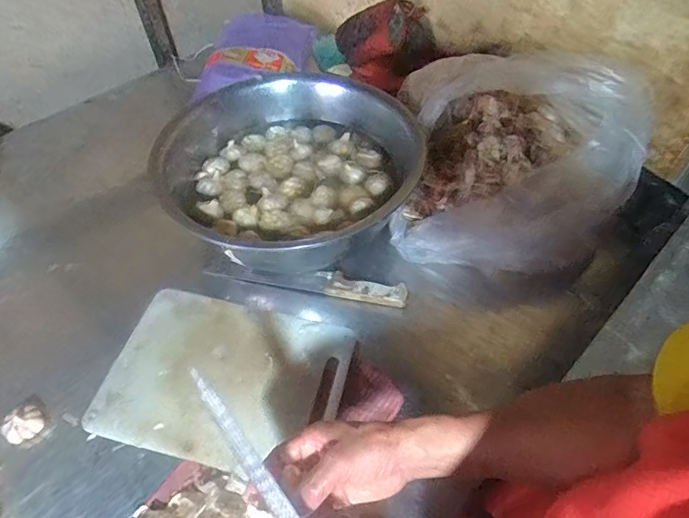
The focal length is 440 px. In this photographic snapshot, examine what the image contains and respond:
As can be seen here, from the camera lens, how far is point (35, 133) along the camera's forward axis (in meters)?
0.977

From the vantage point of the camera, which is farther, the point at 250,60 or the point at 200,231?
the point at 250,60

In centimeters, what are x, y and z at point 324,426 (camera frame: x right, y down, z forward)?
(-2.0, 16.2, 42.8)

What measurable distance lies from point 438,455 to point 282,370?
0.301 m

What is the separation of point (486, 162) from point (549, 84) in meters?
0.180

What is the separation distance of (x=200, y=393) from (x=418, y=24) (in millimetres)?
911

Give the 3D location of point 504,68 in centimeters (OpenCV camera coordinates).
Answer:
(27.7, -33.1, 76.7)

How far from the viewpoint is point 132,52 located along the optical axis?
1.197m

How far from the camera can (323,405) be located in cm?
62.0

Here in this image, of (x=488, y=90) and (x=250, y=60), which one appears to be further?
(x=250, y=60)

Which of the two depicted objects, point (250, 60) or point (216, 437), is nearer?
point (216, 437)

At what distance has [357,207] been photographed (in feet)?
2.470

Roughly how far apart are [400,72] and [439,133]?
0.388 metres

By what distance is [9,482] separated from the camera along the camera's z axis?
583 mm

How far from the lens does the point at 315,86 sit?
85.6 centimetres

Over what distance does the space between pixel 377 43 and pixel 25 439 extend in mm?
1022

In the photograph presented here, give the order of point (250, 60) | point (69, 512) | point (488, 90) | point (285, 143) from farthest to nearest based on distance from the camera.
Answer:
point (250, 60), point (285, 143), point (488, 90), point (69, 512)

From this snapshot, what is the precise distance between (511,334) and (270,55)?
2.765 ft

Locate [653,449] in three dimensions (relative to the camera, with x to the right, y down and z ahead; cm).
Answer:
(17.4, 10.7, 24.9)

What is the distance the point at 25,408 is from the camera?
61.2 centimetres

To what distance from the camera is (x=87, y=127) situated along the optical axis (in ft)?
3.502

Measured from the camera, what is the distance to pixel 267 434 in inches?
23.49

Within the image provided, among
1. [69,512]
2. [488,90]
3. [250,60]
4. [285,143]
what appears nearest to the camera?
[69,512]
